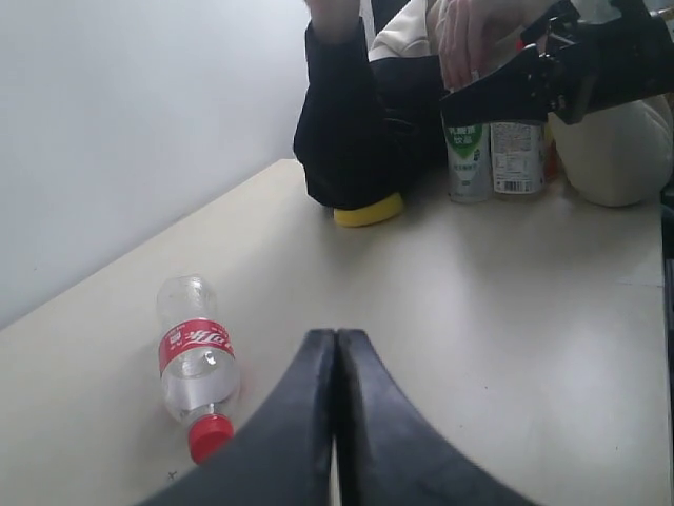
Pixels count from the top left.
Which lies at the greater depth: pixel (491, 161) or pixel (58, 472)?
Pixel (491, 161)
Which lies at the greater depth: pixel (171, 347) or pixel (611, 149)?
Pixel (611, 149)
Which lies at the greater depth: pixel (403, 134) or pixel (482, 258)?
Pixel (403, 134)
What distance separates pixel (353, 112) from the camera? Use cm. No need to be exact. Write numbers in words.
Sixty-three centimetres
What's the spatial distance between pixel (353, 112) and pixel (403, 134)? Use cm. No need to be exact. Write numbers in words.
Twelve centimetres
